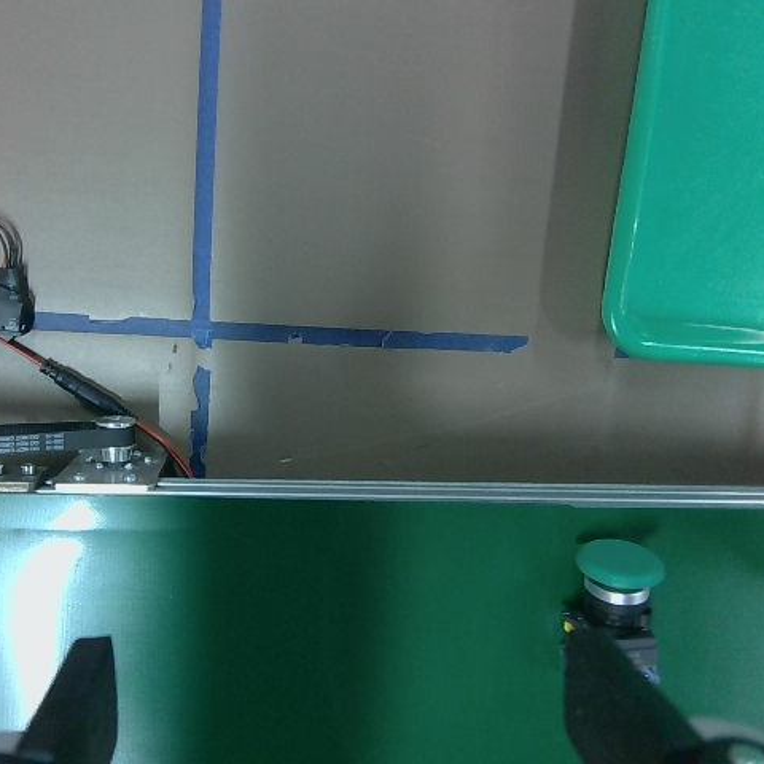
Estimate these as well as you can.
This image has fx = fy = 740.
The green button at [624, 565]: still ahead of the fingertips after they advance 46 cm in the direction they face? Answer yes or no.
no
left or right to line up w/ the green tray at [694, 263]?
Pretty sure it's right.
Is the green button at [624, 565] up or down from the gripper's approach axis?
Shift down.
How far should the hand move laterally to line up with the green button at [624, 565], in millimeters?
I'd say 152 mm to the right.
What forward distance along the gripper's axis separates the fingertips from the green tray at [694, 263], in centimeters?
About 26.9 cm along the axis.
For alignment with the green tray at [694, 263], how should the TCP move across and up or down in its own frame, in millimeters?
Shift 221 mm to the right and 96 mm up.
